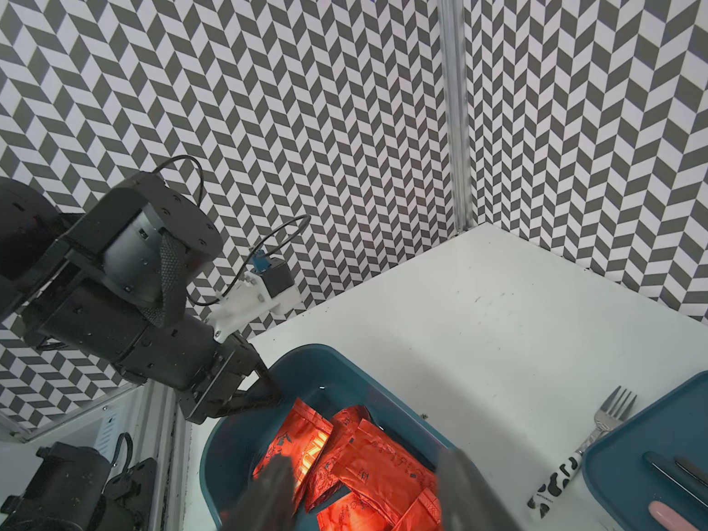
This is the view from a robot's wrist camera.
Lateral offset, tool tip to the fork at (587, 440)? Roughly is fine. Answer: The left/right displacement of the fork at (587, 440) relative to the tool tip is 10 inches to the right.
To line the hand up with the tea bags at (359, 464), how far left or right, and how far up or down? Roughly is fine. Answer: Lining the jaws up with the tea bags at (359, 464) requires a translation of 1 inch to the right and 7 inches down.
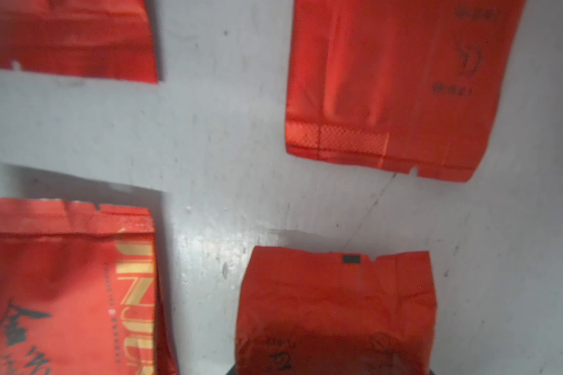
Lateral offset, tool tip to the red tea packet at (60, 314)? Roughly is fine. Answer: The left/right displacement of the red tea packet at (60, 314) relative to the tool tip is 3 inches to the left.
